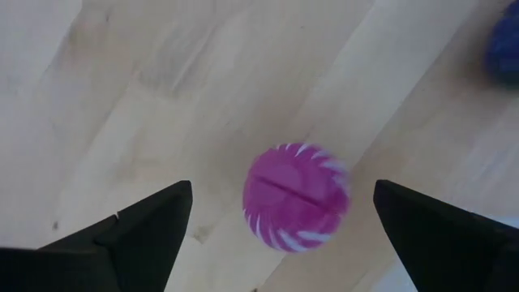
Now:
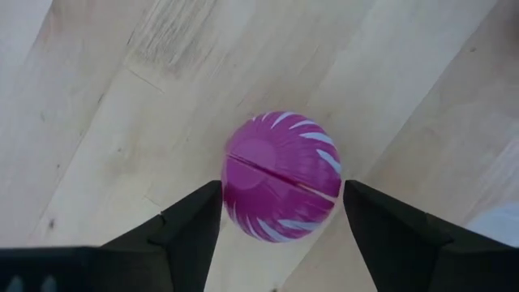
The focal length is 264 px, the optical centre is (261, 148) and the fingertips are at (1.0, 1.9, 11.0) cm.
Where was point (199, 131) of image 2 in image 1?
[194, 143]
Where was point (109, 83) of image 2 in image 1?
[115, 102]
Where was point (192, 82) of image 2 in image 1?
[190, 101]
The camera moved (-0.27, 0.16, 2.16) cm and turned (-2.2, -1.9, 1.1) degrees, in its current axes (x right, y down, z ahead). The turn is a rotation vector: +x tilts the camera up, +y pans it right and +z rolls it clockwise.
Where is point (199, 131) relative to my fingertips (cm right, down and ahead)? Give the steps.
Same point in image 1: (194, 143)
Lens distortion: small
With the camera's turn undone = (194, 143) rotated by (2.2, 1.9, -1.1) degrees = (203, 134)
Disparity in x = 203 - 199 = 4 px, too small to triangulate
Depth ~ 13.9 cm
Right of the camera = (x - centre x) * depth / focal length = (199 - 261) * 13.9 / 264 = -3.3 cm
Down from the camera = (y - centre y) * depth / focal length = (131 - 148) * 13.9 / 264 = -0.9 cm
From the fingertips = (right, down, depth) - fingertips = (-3.3, -0.9, 13.9) - (1.0, 1.9, 11.0) = (-4.3, -2.8, 2.9) cm
Between the fingers? no
